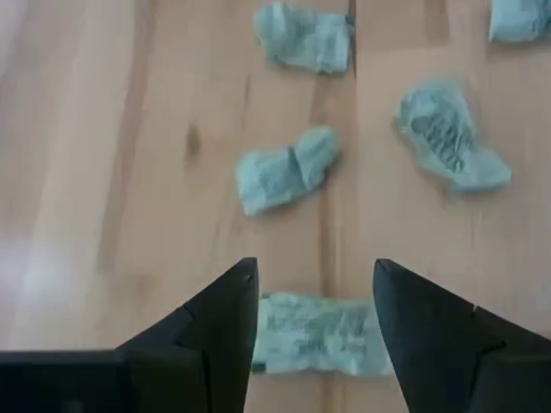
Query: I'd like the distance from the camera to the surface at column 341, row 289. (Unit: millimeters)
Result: ~154 mm
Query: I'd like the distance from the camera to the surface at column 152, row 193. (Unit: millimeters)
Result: ~193 mm
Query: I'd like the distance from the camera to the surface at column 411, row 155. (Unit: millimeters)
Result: ~161 mm
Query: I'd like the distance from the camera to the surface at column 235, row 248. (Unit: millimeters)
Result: ~172 mm
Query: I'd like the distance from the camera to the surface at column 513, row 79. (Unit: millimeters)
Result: ~158 mm
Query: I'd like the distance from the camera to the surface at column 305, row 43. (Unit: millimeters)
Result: ~187 mm
